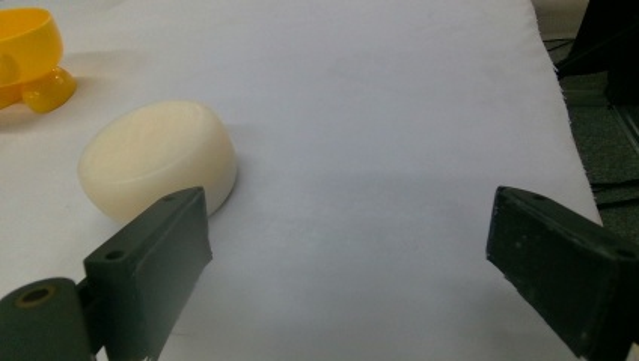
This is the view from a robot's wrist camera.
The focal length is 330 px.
Is the bowl at <26, 51> at a shallower depth than pixel <226, 257>? Answer yes or no.
Answer:
no
Let me know the depth of pixel <568, 65>. Tell me briefly.
Answer:
Around 1.155m.
For this image, is the camera closer to pixel <532, 125> or not, when compared with pixel <247, 57>? Answer yes or no.
Answer:
yes
Which is further into the scene, pixel <570, 197> or pixel <142, 38>? Tell me briefly.
Answer:
Pixel <142, 38>, I'd say.
What's the length of the vector from the bowl at <26, 51> to pixel <247, 57>? Tell me briefly.
Answer:
approx 0.151m
Please report the distance between the lens and pixel <386, 157>. Tell me briefly.
Answer:
0.166m.
